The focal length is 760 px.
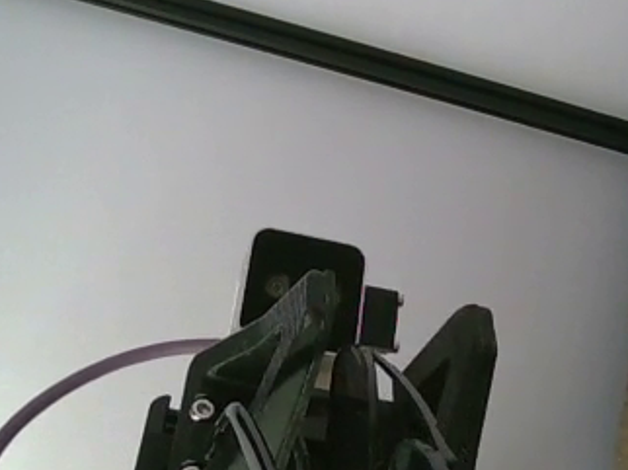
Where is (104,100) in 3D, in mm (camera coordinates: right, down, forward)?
(-224, -144, 841)

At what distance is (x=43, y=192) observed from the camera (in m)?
0.820

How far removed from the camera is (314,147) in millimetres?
854

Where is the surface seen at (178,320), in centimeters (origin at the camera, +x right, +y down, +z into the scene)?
(-14.1, 9.1, 80.6)

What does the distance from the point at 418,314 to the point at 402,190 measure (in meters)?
0.141

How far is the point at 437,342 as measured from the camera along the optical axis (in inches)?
7.61

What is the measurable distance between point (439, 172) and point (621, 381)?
315mm

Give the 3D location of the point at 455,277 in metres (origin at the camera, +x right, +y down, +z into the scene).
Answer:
(0.158, 0.048, 0.841)

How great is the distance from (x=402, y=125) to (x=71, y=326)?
0.420m

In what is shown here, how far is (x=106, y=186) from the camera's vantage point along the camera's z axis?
0.826 metres

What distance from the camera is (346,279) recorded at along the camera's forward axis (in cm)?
27.1

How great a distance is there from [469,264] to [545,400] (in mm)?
174

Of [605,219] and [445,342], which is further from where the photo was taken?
[605,219]

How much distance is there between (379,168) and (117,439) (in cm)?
40.0

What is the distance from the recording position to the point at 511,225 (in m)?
0.858

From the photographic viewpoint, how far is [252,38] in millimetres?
846

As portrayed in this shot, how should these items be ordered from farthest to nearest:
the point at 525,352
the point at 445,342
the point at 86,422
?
the point at 525,352 > the point at 86,422 > the point at 445,342

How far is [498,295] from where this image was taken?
841mm

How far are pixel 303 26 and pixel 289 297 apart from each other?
704 millimetres

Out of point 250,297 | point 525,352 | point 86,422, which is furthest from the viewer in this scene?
point 525,352

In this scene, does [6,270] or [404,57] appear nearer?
[6,270]

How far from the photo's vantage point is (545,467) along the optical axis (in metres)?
0.807
